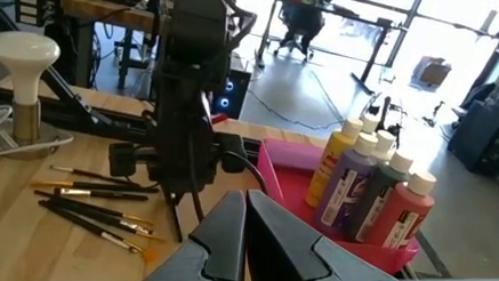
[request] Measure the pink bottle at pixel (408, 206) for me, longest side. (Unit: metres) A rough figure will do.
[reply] 0.11 m.
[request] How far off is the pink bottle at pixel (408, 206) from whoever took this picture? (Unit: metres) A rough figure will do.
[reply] 0.46 m.
